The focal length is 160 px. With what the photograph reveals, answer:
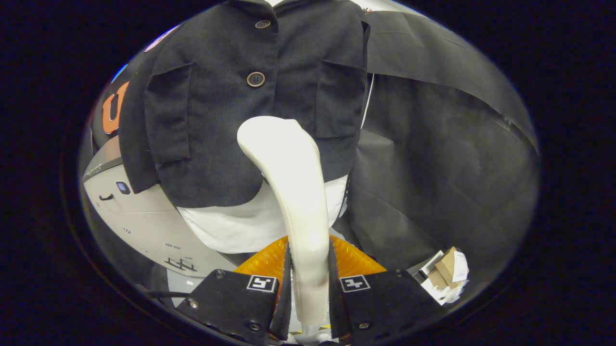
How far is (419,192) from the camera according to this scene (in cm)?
54.3

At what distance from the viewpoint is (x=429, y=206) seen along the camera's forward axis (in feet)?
1.645

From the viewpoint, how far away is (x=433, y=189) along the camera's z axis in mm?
484

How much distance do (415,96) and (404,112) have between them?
105 millimetres

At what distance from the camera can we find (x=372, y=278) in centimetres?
6.1

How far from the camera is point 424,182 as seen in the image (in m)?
0.521

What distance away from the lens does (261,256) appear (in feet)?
0.310

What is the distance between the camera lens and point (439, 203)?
46.1 centimetres

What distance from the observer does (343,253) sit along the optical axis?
10.3 cm

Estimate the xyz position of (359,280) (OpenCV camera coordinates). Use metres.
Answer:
(0.025, 0.065, 0.061)

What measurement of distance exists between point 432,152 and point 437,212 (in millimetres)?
285

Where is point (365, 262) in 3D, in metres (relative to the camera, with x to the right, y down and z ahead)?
(0.037, 0.070, 0.086)

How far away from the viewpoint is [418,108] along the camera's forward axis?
0.460 meters

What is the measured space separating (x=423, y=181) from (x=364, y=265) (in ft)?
2.022

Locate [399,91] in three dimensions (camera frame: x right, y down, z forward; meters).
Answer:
(0.379, -0.419, 0.498)
